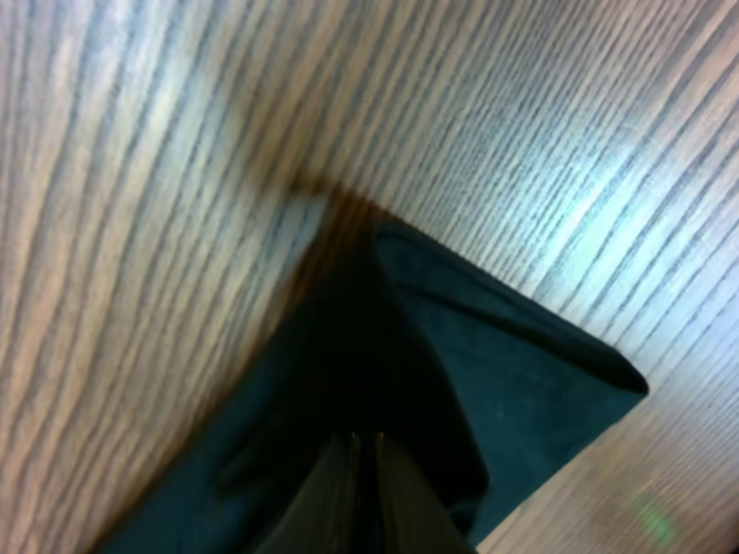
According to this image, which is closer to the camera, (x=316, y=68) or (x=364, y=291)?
(x=316, y=68)

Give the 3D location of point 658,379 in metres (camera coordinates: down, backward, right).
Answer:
(0.043, -0.210, 0.121)

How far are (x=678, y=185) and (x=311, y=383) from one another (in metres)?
0.15

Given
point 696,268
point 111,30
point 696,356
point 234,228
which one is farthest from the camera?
point 696,356

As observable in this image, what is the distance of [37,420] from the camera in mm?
193

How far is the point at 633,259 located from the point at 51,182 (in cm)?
19.7

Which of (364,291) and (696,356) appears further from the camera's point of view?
(696,356)

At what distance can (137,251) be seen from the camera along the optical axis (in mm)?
164

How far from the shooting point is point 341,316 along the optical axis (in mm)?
178

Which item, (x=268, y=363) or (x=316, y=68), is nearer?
(x=316, y=68)

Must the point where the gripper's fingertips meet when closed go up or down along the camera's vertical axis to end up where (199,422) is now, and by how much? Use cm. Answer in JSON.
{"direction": "down", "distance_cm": 2.4}

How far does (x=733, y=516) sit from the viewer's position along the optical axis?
0.26 metres

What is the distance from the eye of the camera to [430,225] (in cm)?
16.9

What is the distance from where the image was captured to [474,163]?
0.524ft

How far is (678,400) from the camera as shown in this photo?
0.712ft

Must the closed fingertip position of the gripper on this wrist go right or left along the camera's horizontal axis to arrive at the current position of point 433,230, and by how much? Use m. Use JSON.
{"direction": "right", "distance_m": 0.022}

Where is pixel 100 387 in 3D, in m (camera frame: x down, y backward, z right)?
(0.042, -0.188, -0.102)

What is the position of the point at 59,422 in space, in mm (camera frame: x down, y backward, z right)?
(57, -195, -122)

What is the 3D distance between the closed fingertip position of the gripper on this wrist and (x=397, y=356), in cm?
9.4

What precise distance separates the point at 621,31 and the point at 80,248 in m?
0.18

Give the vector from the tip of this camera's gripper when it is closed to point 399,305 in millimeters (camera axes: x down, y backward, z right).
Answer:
(-24, -82, 11)

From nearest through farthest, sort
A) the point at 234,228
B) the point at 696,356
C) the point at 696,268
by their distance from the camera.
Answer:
the point at 234,228 → the point at 696,268 → the point at 696,356

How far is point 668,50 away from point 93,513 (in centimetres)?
28.3

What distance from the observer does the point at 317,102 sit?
147 mm

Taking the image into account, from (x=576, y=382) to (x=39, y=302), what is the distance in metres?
0.20

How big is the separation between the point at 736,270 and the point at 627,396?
0.213 ft

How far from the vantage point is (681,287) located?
18.9 cm
